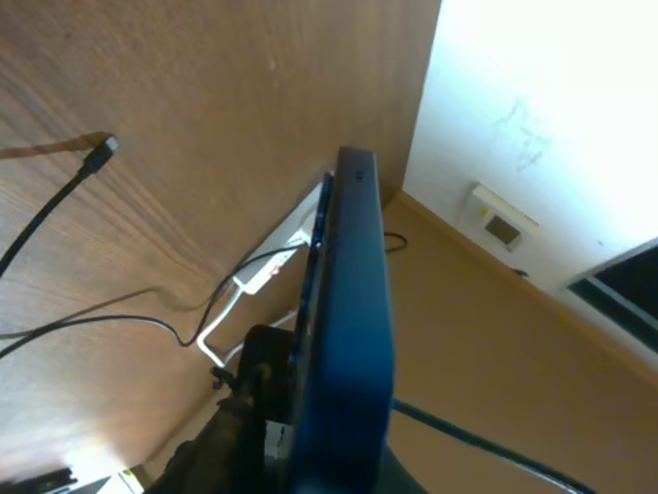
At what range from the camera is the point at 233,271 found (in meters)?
0.563

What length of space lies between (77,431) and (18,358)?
225mm

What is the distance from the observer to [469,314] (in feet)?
3.063

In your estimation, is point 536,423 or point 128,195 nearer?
point 128,195

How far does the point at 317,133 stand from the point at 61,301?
11.93 inches

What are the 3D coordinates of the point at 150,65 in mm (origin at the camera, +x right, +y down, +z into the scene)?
(-107, -108, 257)

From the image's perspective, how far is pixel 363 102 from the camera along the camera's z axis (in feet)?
1.757

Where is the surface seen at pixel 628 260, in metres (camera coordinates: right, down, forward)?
(0.440, 0.019, 0.681)

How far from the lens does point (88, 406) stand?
1.613ft

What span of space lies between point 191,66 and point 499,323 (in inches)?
32.32

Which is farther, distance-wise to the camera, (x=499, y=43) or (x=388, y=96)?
(x=388, y=96)

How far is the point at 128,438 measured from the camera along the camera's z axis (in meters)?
0.674

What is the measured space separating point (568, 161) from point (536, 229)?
0.200 meters

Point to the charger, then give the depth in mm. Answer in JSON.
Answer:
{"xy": [100, 151], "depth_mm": 262}

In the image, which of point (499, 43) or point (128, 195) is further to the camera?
point (499, 43)

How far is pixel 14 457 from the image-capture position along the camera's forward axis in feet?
1.424

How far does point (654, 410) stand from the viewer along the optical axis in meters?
0.854

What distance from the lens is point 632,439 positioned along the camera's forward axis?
32.78 inches
